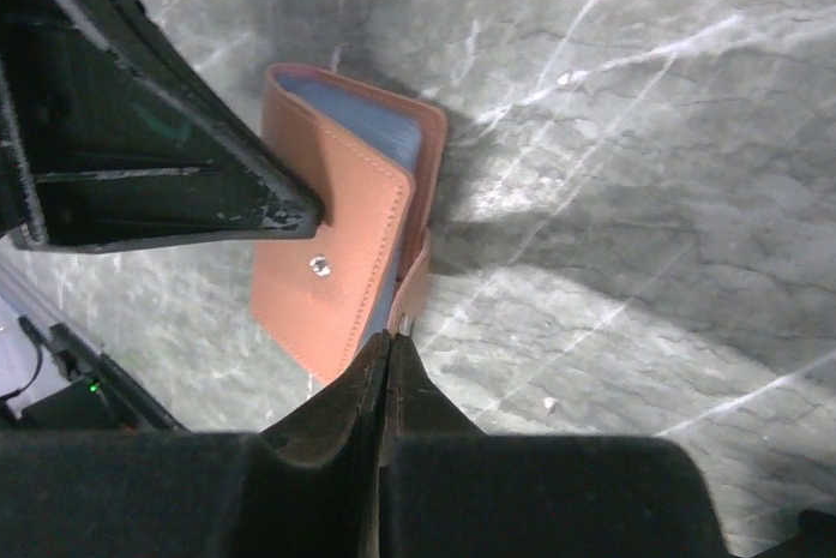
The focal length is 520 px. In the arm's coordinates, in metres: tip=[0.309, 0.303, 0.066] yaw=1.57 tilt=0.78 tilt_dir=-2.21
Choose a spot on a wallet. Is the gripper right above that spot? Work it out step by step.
Wallet: at (354, 135)
Where the gripper would land: (484, 284)
Gap right in the image ≈ -0.036 m
Gap up in the image ≈ 0.052 m
Image right, in the arm's axes = (cos(yaw), sin(yaw)) = (cos(1.57), sin(1.57)) = (0.001, 1.000)
Image up, in the arm's axes = (-sin(yaw), cos(yaw)) = (-1.000, 0.001)
Move = gap right · image right + gap up · image up = -0.036 · (0.001, 1.000) + 0.052 · (-1.000, 0.001) = (-0.052, -0.036) m
Goal = tip + move = (0.309, 0.303) + (-0.052, -0.036) = (0.257, 0.267) m
Distance to move = √((-0.052)² + (-0.036)²) = 0.063 m
Lined up (within 0.02 m)? 0.063 ≥ 0.02, so no
